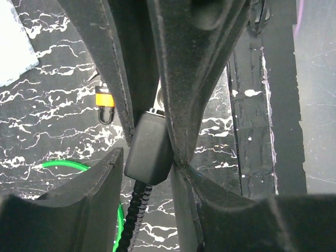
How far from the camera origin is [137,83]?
0.092 metres

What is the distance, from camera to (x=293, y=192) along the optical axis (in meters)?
0.463

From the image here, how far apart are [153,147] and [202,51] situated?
49 mm

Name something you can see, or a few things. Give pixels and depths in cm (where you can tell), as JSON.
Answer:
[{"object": "small orange padlock", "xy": [104, 101], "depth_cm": 47.4}, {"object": "ribbed black cable", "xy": [132, 220]}]

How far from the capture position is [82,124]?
0.506 meters

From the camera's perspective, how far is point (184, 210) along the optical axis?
0.092 metres

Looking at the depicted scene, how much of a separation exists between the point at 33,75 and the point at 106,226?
0.535 meters

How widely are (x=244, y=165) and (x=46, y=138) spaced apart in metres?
0.451

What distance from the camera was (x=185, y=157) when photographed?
107 mm

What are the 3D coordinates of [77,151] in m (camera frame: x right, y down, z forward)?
(-0.212, 0.059, 0.514)

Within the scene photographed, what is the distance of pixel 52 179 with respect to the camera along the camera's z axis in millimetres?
528

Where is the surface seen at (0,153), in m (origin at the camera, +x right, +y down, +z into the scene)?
(-0.427, 0.070, 0.541)

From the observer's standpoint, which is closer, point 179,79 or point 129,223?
point 179,79

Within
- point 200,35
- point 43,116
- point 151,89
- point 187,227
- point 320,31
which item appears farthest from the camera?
point 43,116

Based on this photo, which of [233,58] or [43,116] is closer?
[233,58]

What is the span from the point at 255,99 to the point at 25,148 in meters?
0.536

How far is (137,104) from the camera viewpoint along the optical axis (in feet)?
0.320

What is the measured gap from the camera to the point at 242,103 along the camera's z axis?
0.462 meters
